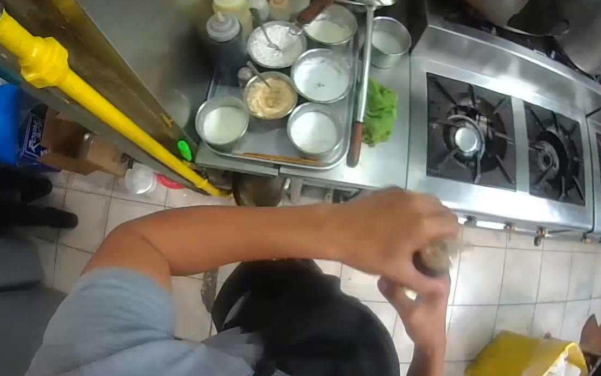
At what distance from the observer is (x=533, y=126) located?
2.779 ft

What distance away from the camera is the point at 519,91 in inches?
33.52

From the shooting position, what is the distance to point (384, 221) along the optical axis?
0.986ft

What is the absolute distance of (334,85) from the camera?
31.36 inches

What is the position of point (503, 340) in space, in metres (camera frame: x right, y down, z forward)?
(1.063, 0.773, 1.355)

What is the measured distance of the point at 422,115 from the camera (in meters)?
0.827

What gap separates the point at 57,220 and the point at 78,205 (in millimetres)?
173

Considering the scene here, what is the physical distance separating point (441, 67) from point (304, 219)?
745 mm

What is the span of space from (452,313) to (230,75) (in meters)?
1.460

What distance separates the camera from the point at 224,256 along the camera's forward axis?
316mm

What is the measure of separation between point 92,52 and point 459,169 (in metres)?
0.836

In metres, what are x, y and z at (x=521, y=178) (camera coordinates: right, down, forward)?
(0.641, -0.024, 0.809)

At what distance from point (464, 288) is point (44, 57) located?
5.786ft

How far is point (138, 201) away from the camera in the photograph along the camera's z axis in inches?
58.88

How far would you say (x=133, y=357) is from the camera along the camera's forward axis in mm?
165

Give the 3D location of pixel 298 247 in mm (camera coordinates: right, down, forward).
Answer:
(-1, 57, 318)

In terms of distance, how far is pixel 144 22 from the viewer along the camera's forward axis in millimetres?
614
